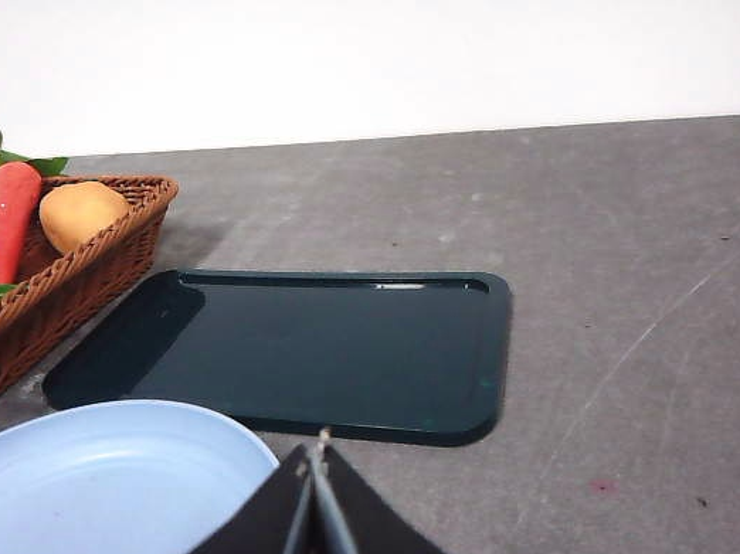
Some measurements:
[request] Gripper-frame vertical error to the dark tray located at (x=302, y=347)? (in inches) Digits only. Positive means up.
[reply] -2.8
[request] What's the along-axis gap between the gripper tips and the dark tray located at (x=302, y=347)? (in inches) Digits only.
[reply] 9.9
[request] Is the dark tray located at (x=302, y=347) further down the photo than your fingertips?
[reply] no
